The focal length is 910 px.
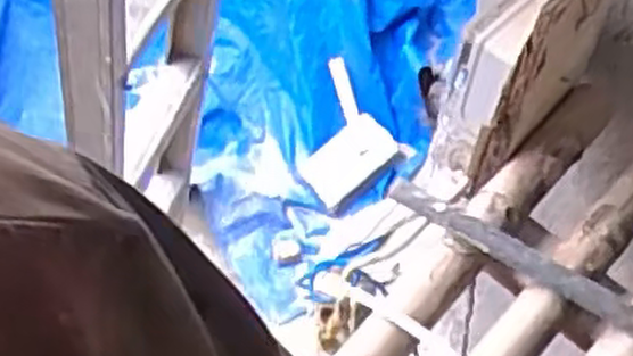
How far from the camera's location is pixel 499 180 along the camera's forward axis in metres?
0.796

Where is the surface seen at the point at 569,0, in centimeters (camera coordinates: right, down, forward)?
(18.8, -13.2, 66.6)

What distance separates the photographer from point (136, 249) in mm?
242

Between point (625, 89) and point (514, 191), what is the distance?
0.211 meters

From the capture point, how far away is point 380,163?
117.16 inches

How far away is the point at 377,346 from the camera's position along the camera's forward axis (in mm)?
719

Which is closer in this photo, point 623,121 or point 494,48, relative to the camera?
point 494,48

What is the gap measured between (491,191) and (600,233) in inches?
3.92

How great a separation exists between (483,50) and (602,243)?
19.0 cm

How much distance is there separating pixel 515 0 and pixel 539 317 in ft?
0.875

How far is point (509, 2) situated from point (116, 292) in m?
0.593

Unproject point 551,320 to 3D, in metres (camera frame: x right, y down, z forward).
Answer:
(0.189, 0.115, 0.722)

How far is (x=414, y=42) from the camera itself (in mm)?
2945

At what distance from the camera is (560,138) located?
2.660 feet

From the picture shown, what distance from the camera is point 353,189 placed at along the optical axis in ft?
9.788

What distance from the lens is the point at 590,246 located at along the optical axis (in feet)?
2.444

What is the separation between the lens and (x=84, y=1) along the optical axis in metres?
1.012

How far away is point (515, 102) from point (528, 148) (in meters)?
0.081

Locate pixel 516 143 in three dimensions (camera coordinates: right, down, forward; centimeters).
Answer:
(17.8, -3.0, 80.3)
